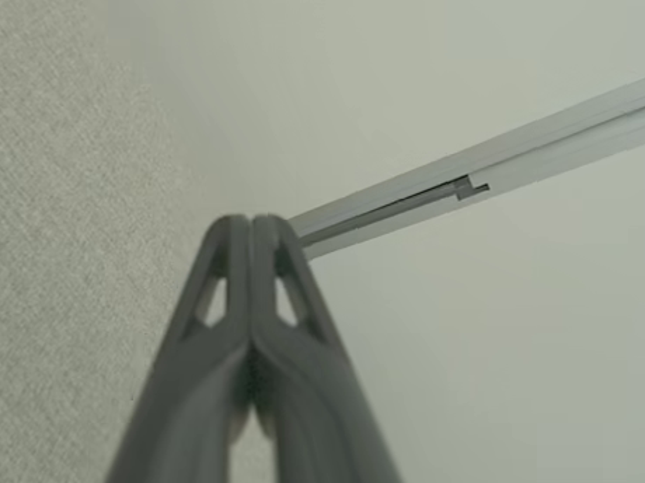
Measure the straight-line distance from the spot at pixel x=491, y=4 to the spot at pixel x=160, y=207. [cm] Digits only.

44.8

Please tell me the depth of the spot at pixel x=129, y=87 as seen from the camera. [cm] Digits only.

38.6

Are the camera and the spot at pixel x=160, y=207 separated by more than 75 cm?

No.

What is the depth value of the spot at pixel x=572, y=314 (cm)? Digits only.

84.7

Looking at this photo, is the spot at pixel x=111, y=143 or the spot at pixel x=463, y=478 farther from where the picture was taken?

spot at pixel x=463, y=478

